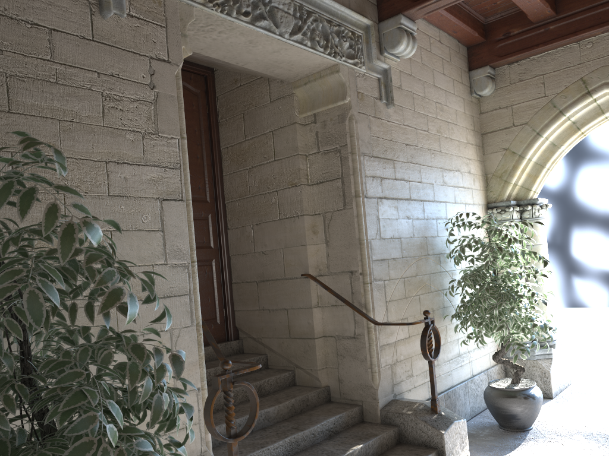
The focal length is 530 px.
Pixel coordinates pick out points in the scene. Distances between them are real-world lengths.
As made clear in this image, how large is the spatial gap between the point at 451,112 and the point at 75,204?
3.91 metres

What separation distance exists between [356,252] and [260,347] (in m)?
1.08

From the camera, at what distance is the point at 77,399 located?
96 centimetres

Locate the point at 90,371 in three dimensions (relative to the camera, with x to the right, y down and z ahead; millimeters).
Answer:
(-432, 241, 1062)

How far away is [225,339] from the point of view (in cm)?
390

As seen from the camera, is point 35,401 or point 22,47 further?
point 22,47

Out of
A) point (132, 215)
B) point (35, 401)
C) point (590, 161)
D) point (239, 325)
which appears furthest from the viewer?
point (590, 161)

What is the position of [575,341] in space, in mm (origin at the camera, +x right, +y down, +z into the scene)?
(3622, 1192, 7028)

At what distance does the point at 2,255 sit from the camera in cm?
98

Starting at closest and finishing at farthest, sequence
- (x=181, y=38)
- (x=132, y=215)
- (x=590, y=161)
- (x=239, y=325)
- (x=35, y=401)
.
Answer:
(x=35, y=401)
(x=132, y=215)
(x=181, y=38)
(x=239, y=325)
(x=590, y=161)

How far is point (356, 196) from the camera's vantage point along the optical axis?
3.30 meters

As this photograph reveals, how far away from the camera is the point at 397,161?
3664mm

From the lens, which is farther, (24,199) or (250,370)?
(250,370)

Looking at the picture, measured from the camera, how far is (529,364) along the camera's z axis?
4.60m

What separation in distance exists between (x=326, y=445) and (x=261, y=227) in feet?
5.06

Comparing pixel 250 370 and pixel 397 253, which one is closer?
pixel 250 370

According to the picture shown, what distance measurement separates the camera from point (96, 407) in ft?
3.73

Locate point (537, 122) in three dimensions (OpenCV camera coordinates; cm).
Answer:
(200, -111, 451)

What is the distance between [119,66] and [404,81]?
2.32 meters

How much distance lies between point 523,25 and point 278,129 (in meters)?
2.44

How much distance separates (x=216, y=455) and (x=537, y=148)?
12.1ft

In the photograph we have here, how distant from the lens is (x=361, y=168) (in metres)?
3.32

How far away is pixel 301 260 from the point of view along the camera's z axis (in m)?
3.49
